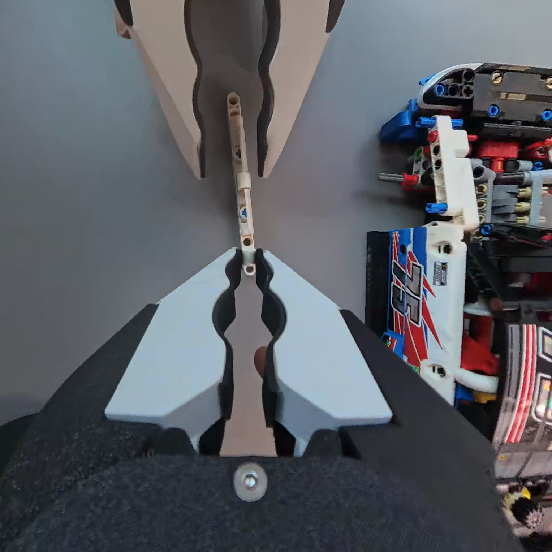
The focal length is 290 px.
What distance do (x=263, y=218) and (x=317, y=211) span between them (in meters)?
0.035

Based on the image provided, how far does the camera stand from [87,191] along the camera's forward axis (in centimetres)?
15.8

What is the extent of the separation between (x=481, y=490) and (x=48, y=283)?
0.200 m

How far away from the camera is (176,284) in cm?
17.2

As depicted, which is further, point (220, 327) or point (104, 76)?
point (104, 76)

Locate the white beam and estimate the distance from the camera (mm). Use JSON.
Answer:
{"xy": [240, 171], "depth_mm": 160}

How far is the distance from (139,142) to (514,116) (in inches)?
8.10

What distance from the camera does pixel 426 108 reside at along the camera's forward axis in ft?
0.557

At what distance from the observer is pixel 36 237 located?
0.506 ft

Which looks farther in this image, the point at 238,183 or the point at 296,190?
the point at 296,190

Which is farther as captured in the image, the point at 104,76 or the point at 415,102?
the point at 415,102

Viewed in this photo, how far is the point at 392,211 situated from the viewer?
197 millimetres

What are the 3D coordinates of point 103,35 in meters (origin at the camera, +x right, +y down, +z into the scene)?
(-0.096, -0.133, 0.154)

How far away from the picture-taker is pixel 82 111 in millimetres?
155

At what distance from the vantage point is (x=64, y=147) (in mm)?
154

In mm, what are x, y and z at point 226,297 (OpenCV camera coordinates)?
(-18, 8, 100)

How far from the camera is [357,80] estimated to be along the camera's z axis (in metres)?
0.185
